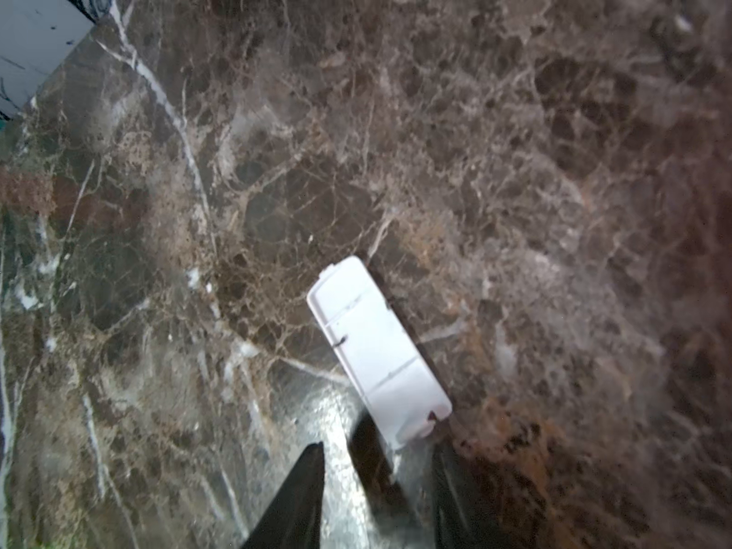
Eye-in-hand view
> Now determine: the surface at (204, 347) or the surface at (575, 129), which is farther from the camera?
The surface at (204, 347)
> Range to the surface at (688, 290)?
79 mm
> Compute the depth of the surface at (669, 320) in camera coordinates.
80 mm
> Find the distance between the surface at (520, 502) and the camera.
86 mm
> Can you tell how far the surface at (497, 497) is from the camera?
88 mm
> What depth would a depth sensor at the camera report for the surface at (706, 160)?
83 mm
